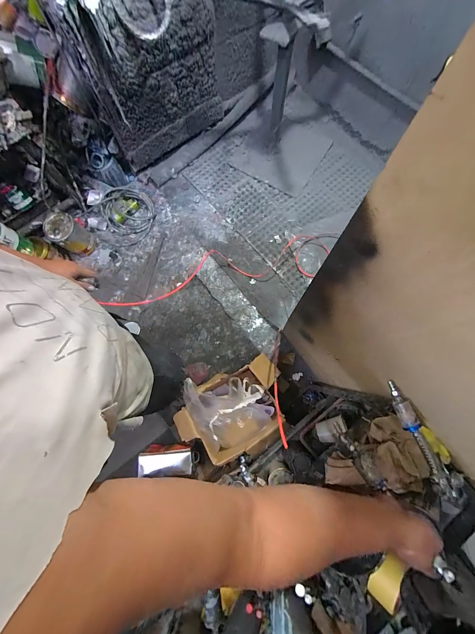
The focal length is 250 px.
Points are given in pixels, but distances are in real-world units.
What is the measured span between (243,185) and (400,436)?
1.61 m

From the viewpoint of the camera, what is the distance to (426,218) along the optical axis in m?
0.29

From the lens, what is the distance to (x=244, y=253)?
1.55 metres

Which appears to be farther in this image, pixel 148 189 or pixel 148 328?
pixel 148 189

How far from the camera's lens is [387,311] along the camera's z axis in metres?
0.44

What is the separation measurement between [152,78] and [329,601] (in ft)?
6.45

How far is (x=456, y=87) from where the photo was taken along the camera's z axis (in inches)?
7.51

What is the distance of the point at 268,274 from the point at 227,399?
75.2 centimetres

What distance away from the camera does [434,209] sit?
0.903 feet

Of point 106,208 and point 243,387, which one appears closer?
point 243,387

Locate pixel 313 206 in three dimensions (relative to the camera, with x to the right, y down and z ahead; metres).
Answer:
(0.484, -0.704, 1.626)

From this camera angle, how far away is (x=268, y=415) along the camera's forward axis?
1187 mm

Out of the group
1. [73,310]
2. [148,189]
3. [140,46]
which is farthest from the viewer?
[148,189]

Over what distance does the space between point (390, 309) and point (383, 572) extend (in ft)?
1.79

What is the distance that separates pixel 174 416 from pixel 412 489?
974mm

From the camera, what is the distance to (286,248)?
1527 mm

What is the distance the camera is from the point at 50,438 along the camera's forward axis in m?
0.19

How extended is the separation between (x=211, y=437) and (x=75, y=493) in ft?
3.59

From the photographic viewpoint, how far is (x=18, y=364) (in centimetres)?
21.1

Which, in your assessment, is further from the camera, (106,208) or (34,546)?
(106,208)

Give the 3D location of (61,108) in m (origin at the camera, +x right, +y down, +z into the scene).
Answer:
(-0.897, -1.065, 1.295)

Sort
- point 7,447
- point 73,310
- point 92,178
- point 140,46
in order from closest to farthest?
point 7,447
point 73,310
point 140,46
point 92,178

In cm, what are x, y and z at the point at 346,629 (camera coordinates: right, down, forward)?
(20.4, 58.6, 47.6)
